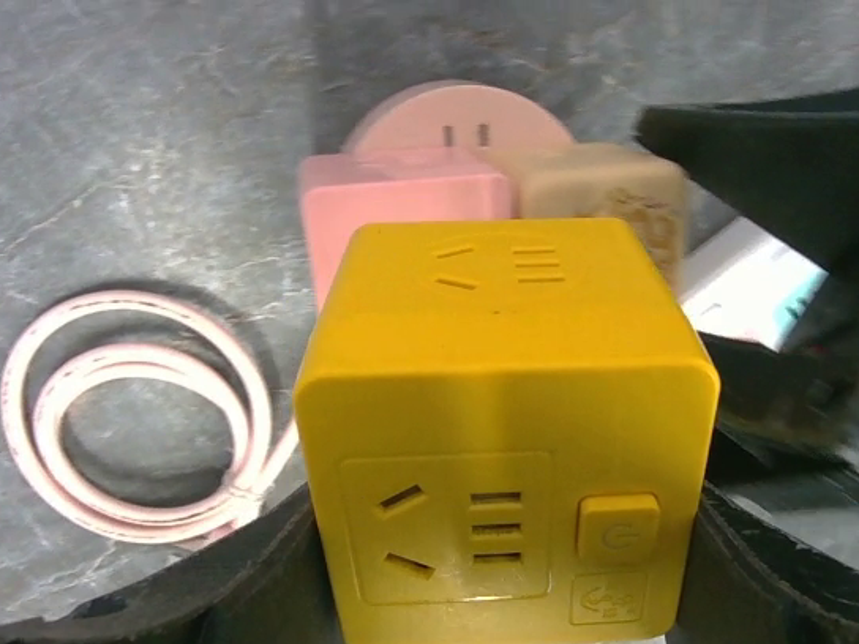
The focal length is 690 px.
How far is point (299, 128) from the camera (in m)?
0.252
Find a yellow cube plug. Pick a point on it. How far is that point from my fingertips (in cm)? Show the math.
Where the fingertips would meet: pixel (508, 466), depth ≈ 14.9 cm
Yellow cube plug: pixel (504, 398), depth ≈ 9.4 cm
Ahead = object depth − fingertip depth = 9.4 − 14.9 = -5.5 cm
Right of the fingertips ≈ 0.0 cm
Down from the fingertips ≈ -1.6 cm
Distance = √(ahead² + right² + down²) = √((-5.5)² + 0.0² + (-1.6)²) = 5.7 cm
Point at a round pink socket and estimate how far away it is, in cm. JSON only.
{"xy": [449, 114], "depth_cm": 23.8}
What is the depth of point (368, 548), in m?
0.105
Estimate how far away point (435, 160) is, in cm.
21.7
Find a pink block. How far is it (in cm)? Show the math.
Location: (401, 185)
Opposite edges: (306, 233), (511, 197)
Apparent span = √((511 − 306)² + (233 − 197)²) = 208 px
Actual span ≈ 5.8 cm
Depth = focal length × actual span ÷ apparent span = 690 × 5.8 ÷ 208 = 19.2 cm
